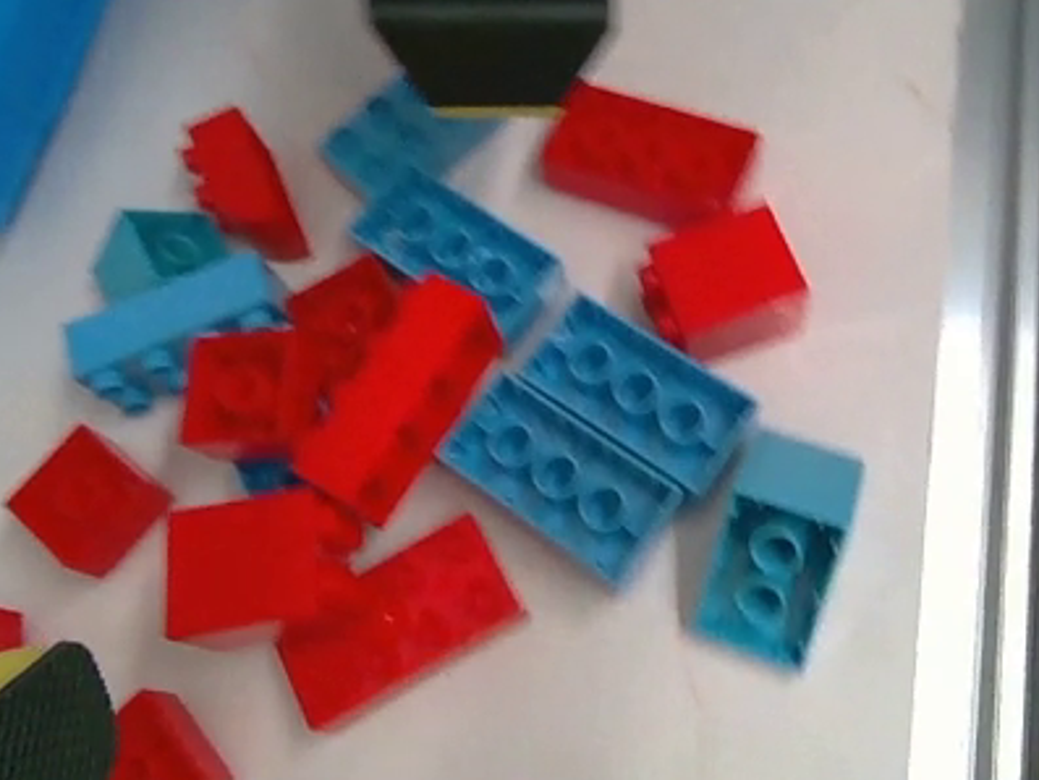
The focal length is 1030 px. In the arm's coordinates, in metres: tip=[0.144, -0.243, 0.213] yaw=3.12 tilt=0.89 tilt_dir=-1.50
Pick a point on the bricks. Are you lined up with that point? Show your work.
Bricks: pixel (600, 435)
Where the gripper would land if lowered vertically: (691, 762)
Error right in the picture ~ -0.021 m
Error up in the picture ~ 0.084 m
Picture right, in the arm's axes = (cos(yaw), sin(yaw)) = (cos(3.12), sin(3.12)) = (-1.000, 0.022)
Picture up, in the arm's axes = (-sin(yaw), cos(yaw)) = (-0.022, -1.000)
Move = error right * picture right + error up * picture up = -0.021 * (-1.000, 0.022) + 0.084 * (-0.022, -1.000) = (0.019, -0.084) m
New position = tip + move = (0.144, -0.243) + (0.019, -0.084) = (0.163, -0.327) m
Length of the move = sqrt(0.019**2 + (-0.084)**2) = 0.086 m
Lined up (within 0.02 m)? 0.086 >= 0.02, so no
